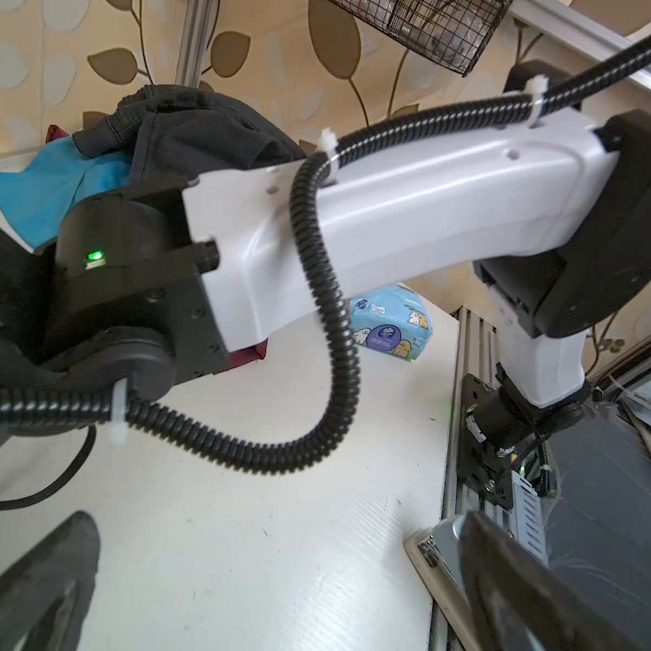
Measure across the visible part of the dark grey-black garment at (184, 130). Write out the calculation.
Actual size ≈ 26.4 cm
Edges: (73, 140), (271, 123)
Size in pixels = √((271 - 73)² + (140 - 123)²) = 199 px
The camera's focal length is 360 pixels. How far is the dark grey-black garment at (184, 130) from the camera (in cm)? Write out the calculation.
Depth = focal length × actual size / size in pixels = 360 × 26.4 / 199 = 47.8 cm
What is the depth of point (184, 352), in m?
0.147
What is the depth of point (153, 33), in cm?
64.8
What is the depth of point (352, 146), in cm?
15.1
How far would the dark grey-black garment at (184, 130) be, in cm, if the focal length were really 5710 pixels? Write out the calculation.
Depth = focal length × actual size / size in pixels = 5710 × 26.4 / 199 = 757.5 cm
